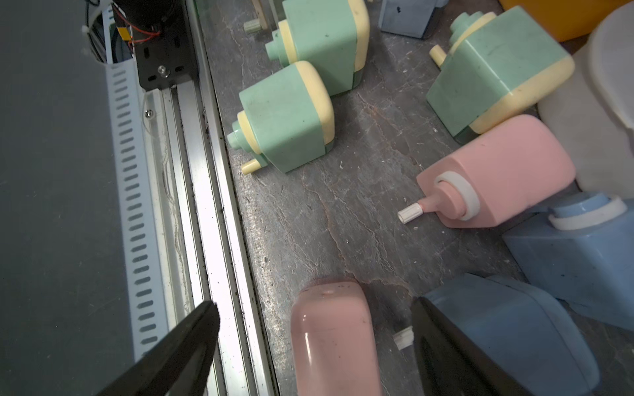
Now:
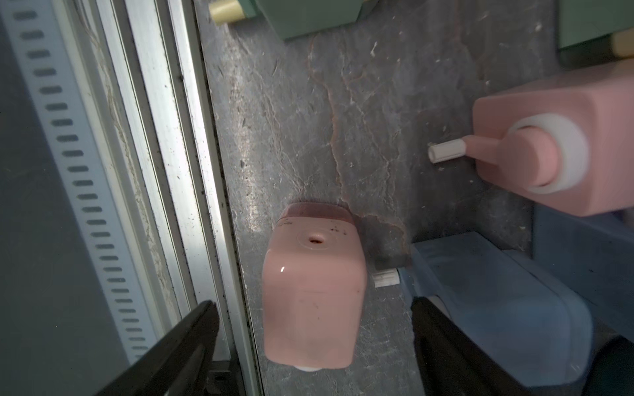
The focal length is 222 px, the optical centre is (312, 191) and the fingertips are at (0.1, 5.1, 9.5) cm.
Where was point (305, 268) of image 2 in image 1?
[320, 311]
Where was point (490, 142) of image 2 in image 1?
[431, 198]
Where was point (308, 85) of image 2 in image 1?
[305, 194]
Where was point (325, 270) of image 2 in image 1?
[335, 309]
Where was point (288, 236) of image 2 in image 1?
[305, 296]
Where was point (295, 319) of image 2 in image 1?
[321, 363]
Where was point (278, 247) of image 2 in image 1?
[299, 304]
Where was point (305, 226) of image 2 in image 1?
[318, 289]
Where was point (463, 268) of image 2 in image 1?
[456, 299]
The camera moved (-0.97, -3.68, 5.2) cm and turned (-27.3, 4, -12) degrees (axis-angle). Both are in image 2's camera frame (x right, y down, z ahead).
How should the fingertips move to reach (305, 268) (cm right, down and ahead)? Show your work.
Same point in image 1: (320, 311)
Lens distortion: small
With the camera's turn undone = (320, 311) rotated by (27.3, -4, 12) degrees = (292, 194)
Shift in y = 194 - 268 = -74 px
Pixels from centre = 194 - 191 = 3 px
Depth = (focal length × move down - pixels from centre × move ahead) / shift = (222 × (-3.68) - 3 × 5.2) / (-74) = (-816.96 - 15.6) / (-74) = -832.56 / (-74) = 11.3 cm
Right of the camera ≈ -0.3 cm
Down from the camera ≈ 3.6 cm
From the fingertips = (right, down, depth) - fingertips = (-0.3, 3.6, 11.3) - (0.1, 5.1, 9.5) = (-0.4, -1.5, 1.8) cm
Would closing now pinch that exact spot? no
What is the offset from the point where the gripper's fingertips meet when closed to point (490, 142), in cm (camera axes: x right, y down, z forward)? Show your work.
Same point in image 1: (431, 198)
Lens distortion: small
With the camera's turn undone = (431, 198) rotated by (27.3, -4, 12) degrees = (427, 113)
Shift in x = 427 - 490 = -63 px
Pixels from centre = 427 - 312 = 115 px
Depth = (focal length × move right - pixels from centre × move ahead) / shift = (222 × (-0.97) - 115 × 5.2) / (-63) = (-215.34 - 598) / (-63) = -813.34 / (-63) = 12.9 cm
Right of the camera ≈ 10.4 cm
Down from the camera ≈ -2.7 cm
From the fingertips = (right, down, depth) - fingertips = (10.4, -2.7, 12.9) - (0.1, 5.1, 9.5) = (10.3, -7.8, 3.4) cm
Would closing now pinch that exact spot? no
